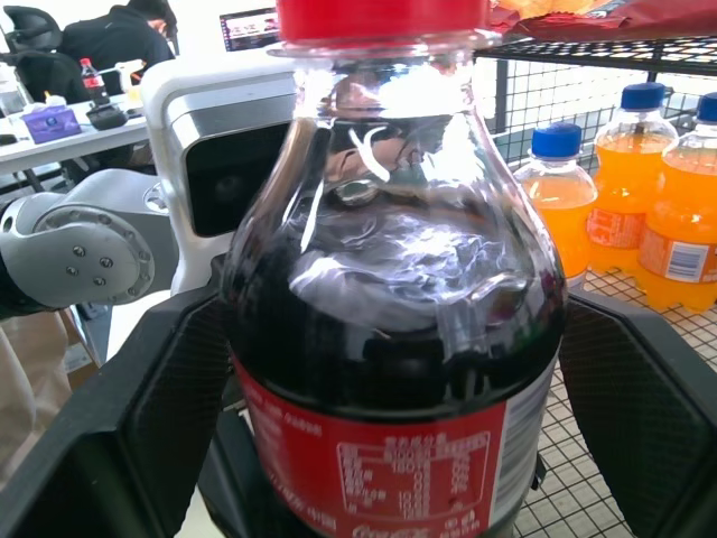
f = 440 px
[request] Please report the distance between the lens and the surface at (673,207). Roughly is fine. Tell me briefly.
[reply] The surface at (673,207) is at a depth of 31 centimetres.
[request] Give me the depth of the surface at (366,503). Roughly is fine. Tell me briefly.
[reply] Relative to the camera, the surface at (366,503) sits at a depth of 7 centimetres.
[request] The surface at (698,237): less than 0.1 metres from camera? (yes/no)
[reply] No.
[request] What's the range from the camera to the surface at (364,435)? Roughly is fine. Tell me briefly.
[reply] From where the picture was taken, the surface at (364,435) is about 6 centimetres away.
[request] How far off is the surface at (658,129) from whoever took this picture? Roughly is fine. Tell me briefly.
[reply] The depth of the surface at (658,129) is 33 centimetres.
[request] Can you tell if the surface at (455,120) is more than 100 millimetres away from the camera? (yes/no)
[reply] No.
